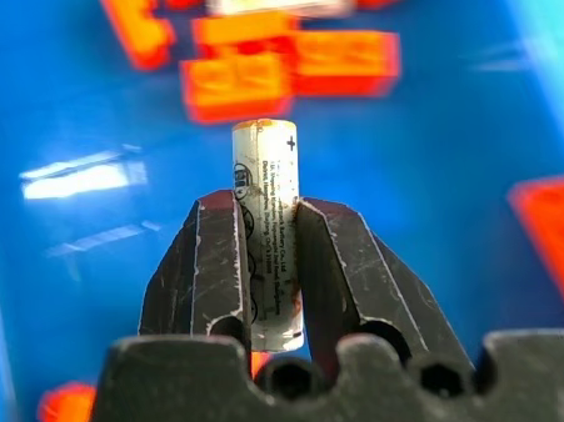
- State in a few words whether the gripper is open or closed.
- Closed around a battery
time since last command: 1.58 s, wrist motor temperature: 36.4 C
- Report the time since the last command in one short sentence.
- The last command was 1.58 s ago.
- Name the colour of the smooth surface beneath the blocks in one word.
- Blue
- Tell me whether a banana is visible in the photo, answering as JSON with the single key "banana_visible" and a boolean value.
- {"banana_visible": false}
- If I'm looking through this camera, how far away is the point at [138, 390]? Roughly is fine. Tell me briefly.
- 56 mm, roughly.
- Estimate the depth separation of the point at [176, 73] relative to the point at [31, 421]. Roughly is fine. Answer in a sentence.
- It's 29 mm deeper.
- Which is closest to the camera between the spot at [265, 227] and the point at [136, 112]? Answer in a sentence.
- The spot at [265, 227] is nearer the lens.
